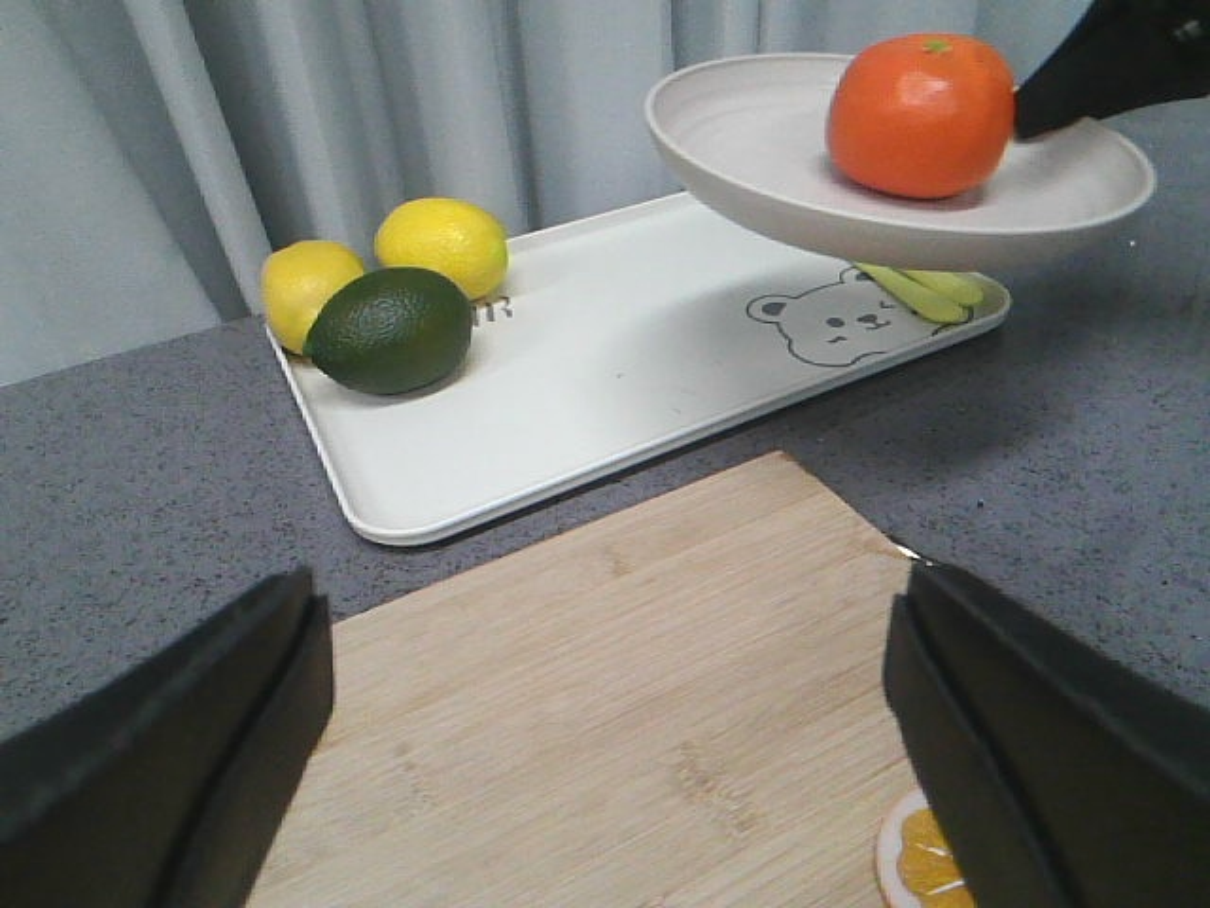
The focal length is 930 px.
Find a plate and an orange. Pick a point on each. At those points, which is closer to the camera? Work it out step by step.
Plate: at (738, 122), depth ≈ 45.6 cm
Orange: at (921, 112), depth ≈ 35.2 cm
Compare the depths: 35.2 < 45.6
Closer: orange
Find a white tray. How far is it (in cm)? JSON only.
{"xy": [653, 326], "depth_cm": 54.8}
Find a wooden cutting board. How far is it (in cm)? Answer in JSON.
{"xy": [632, 714], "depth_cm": 30.6}
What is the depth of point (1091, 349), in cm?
49.7
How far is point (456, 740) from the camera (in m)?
0.303
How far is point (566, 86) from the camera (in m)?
0.650
